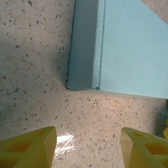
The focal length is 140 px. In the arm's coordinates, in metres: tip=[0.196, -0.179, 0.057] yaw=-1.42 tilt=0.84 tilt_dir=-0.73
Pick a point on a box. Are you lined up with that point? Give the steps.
Box: pixel (128, 52)
Spot straight below the gripper: (56, 120)
Gap right in the picture: about 0.054 m
Gap up in the picture: about 0.065 m
Picture right, in the arm's axes = (cos(yaw), sin(yaw)) = (cos(-1.42), sin(-1.42)) = (0.150, -0.989)
Picture up, in the arm's axes = (-sin(yaw), cos(yaw)) = (0.989, 0.150)
Move = gap right * picture right + gap up * picture up = 0.054 * (0.150, -0.989) + 0.065 * (0.989, 0.150) = (0.072, -0.044) m
Target = tip + move = (0.196, -0.179) + (0.072, -0.044) = (0.268, -0.223) m
Distance to move = sqrt(0.072^2 + (-0.044)^2) = 0.084 m
Lined up (within 0.02 m)? 0.084 >= 0.02, so no
